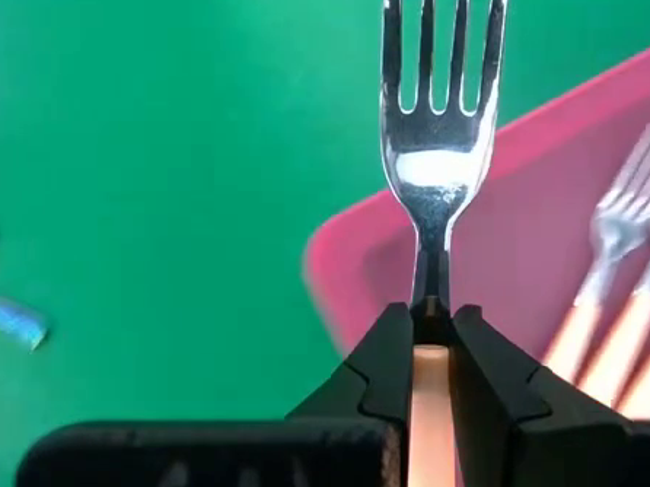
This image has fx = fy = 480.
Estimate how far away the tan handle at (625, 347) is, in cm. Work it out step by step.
Actual size ≈ 1.5 cm
Edge pixels: (607, 337), (637, 354)
Apparent size = √((637 − 607)² + (354 − 337)²) = 34 px
Distance from the camera = focal length × actual size ÷ apparent size = 480 × 1.5 ÷ 34 = 21.2 cm
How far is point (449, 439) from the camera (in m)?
0.088
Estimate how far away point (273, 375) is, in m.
0.249
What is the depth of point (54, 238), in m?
0.266
